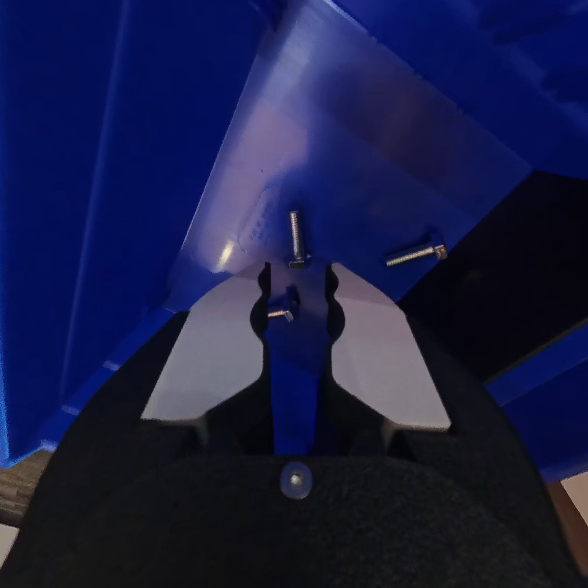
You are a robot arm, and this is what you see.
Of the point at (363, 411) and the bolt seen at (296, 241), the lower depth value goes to the point at (363, 411).
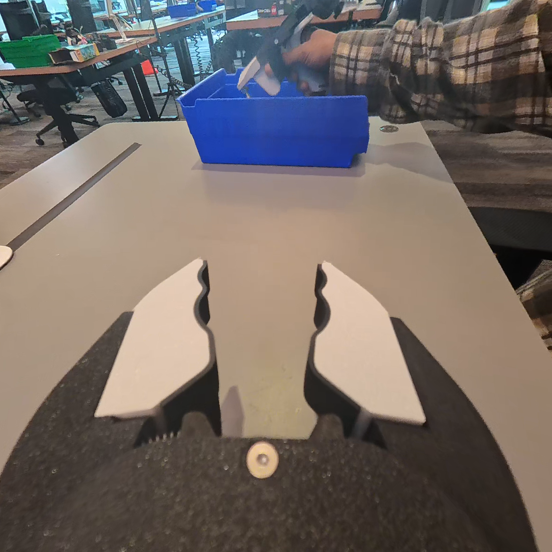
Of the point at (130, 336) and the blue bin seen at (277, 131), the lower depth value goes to the point at (130, 336).
